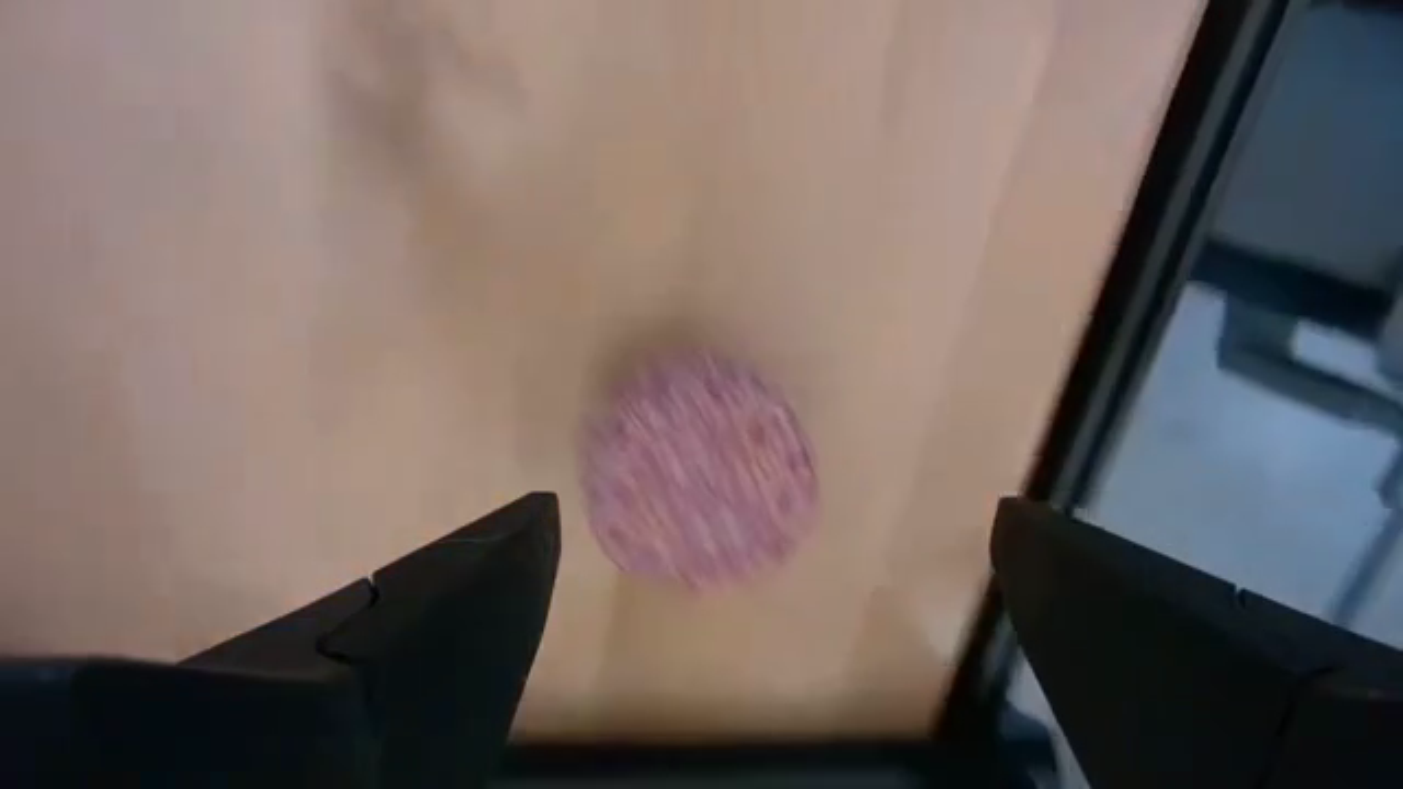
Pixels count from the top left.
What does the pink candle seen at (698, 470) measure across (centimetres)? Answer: 6.2
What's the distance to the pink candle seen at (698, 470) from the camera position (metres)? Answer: 0.183
